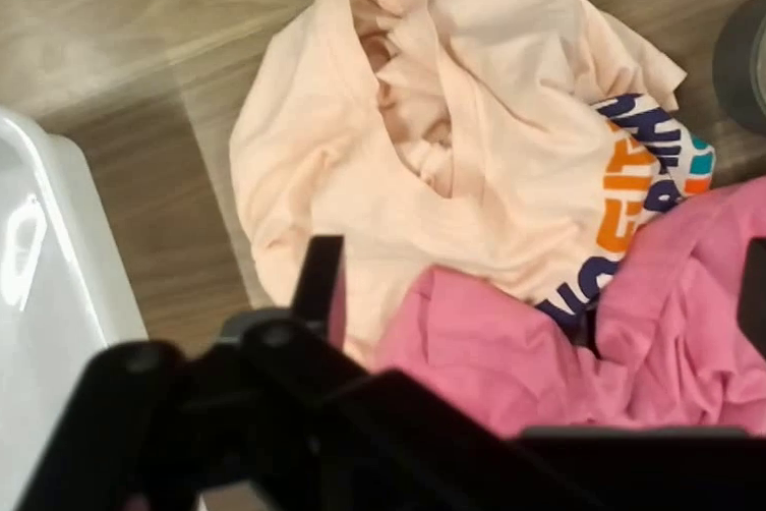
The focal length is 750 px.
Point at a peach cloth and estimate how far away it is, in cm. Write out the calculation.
Position in the image: (423, 142)
Opposite edges: (230, 146), (645, 198)
Apparent span = √((645 − 230)² + (198 − 146)²) = 418 px
True span ≈ 23.2 cm
Distance = focal length × true span / apparent span = 750 × 23.2 / 418 = 41.6 cm
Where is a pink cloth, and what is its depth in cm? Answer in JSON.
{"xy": [681, 373], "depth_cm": 36.8}
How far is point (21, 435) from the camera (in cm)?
46.8
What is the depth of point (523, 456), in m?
0.08
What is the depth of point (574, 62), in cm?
39.2
